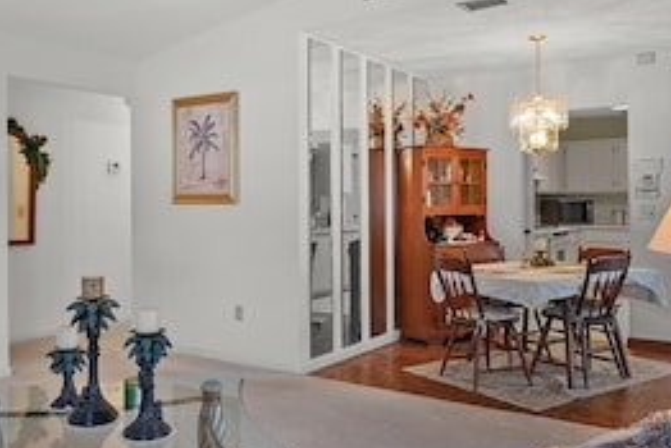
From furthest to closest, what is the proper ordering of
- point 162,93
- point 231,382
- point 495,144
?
point 495,144, point 162,93, point 231,382

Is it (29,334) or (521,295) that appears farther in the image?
(29,334)

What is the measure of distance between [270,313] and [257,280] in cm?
25

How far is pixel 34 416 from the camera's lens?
2.57m

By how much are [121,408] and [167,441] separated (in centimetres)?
47

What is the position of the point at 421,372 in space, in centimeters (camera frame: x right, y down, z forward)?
(58, 101, 489)

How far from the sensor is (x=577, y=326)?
4.65 metres

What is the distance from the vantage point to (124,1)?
4.31m

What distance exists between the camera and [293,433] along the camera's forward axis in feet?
11.8

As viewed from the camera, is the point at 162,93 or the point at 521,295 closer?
the point at 521,295

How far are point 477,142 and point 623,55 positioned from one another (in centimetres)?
152

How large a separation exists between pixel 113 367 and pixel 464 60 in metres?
3.88

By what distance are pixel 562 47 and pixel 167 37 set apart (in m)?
3.22

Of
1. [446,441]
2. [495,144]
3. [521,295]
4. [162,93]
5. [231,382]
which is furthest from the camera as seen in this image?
[495,144]

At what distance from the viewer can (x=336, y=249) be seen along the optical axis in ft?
17.2

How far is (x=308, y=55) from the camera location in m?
4.87

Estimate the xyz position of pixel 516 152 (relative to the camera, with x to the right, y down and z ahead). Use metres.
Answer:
(1.71, -0.70, 6.74)

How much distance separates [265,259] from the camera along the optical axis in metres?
4.95

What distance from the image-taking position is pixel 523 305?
4596 millimetres

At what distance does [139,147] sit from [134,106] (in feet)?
1.12

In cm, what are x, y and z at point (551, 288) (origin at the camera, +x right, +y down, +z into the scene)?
(132, 38, 440)

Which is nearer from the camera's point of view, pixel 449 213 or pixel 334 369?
pixel 334 369

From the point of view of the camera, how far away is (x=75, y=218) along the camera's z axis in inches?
245
